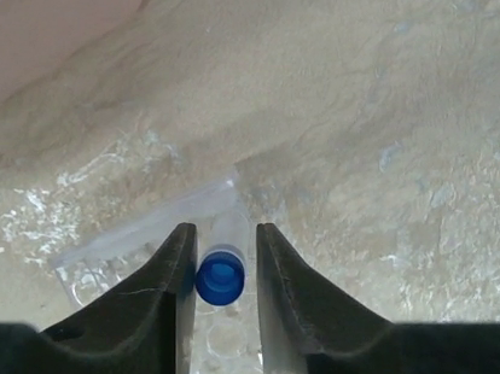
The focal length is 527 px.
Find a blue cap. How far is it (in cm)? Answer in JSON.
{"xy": [220, 278], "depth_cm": 13.7}
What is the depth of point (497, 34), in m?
0.206
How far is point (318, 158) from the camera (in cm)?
21.6
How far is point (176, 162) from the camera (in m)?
0.221
